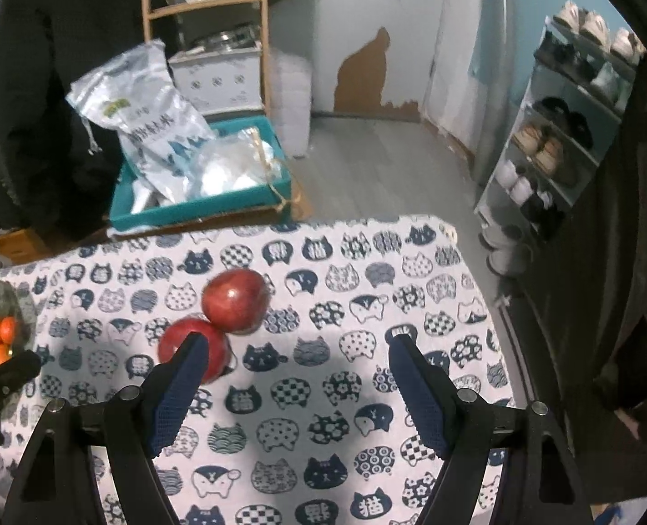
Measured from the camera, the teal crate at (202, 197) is 43.7 cm away.
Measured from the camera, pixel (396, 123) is 152.1 cm away.
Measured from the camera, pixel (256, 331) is 30.6 cm away.
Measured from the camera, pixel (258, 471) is 20.5 cm away.
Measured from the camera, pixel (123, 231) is 41.9 cm away.
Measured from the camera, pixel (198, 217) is 45.8 cm away.
